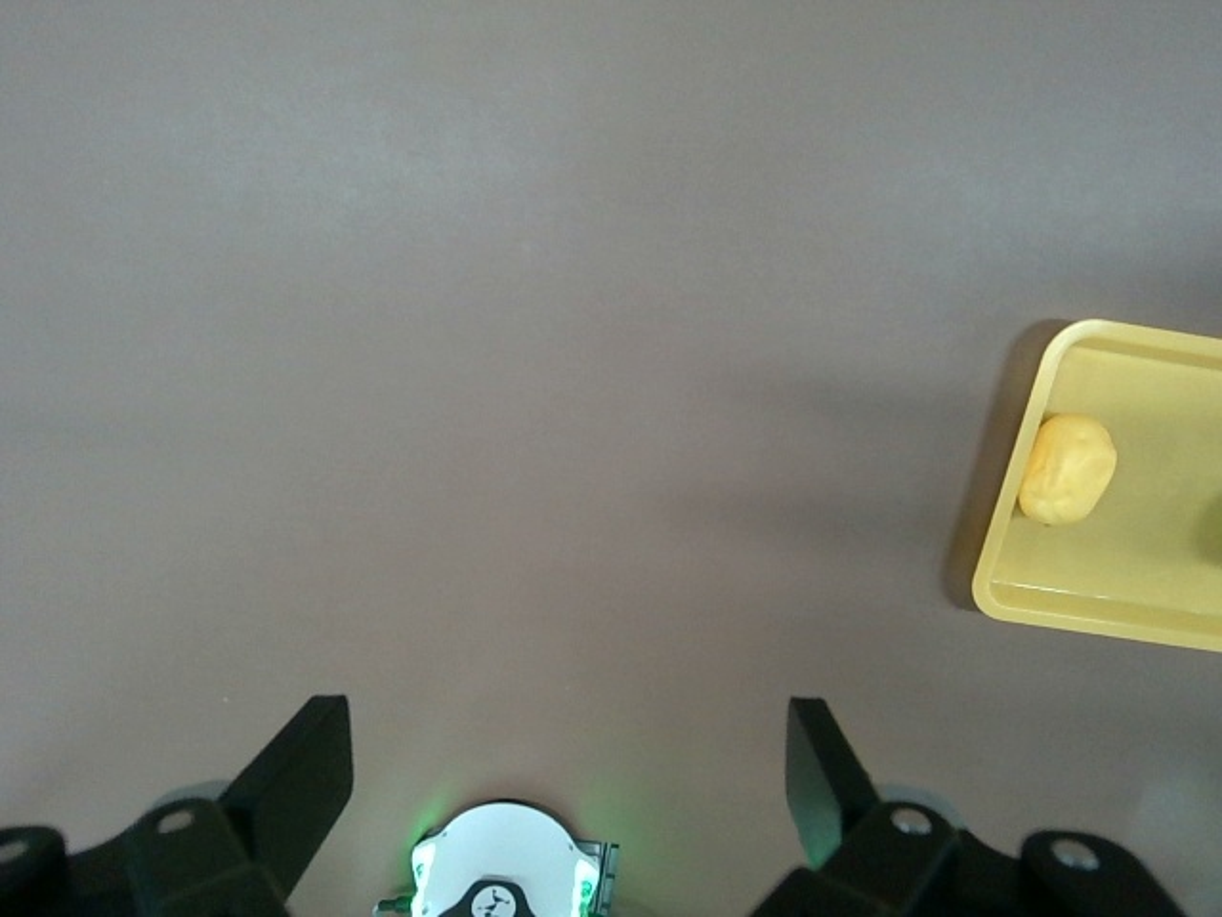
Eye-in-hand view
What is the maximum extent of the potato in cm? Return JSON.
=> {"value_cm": 9.1}
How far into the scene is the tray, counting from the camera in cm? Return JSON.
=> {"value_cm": 66.7}
